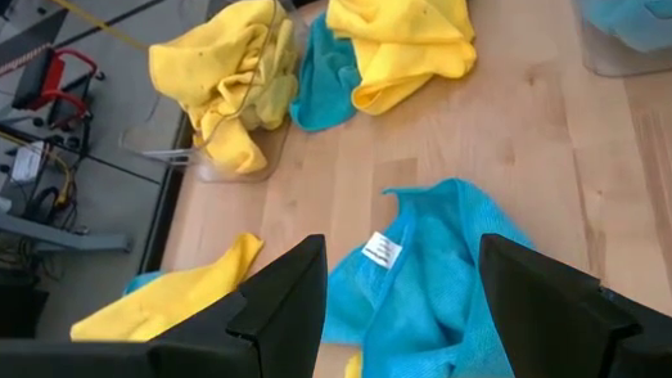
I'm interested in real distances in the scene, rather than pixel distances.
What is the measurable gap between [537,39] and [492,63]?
4.7 cm

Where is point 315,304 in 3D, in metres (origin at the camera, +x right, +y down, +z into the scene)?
(-0.004, 0.026, 0.093)

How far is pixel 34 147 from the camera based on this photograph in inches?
108.86

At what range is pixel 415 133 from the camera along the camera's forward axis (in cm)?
42.7

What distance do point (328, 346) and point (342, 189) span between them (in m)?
0.158

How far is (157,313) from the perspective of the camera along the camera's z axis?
42.7cm

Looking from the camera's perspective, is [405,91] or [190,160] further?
[190,160]

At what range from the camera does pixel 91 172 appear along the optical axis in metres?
2.624

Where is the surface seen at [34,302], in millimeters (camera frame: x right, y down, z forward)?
(-1595, 603, 2299)

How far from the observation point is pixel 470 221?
1.046 feet

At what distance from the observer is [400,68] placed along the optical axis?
422 millimetres

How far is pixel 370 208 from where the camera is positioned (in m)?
0.420

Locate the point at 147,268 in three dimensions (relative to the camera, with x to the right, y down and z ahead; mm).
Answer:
(-238, 100, 542)

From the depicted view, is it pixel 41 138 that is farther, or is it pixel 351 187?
pixel 41 138

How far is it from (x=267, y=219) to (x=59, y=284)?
2.339m

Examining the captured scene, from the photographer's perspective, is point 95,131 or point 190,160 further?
point 95,131

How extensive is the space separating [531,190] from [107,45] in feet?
12.069

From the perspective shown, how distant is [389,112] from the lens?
0.455 meters

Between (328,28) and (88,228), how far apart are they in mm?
2348

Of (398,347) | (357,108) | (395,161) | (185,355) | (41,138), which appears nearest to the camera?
(185,355)

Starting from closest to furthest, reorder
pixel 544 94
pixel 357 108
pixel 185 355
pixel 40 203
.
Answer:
pixel 185 355
pixel 544 94
pixel 357 108
pixel 40 203

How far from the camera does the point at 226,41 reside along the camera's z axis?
1.568 ft

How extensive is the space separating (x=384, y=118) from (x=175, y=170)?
0.317m
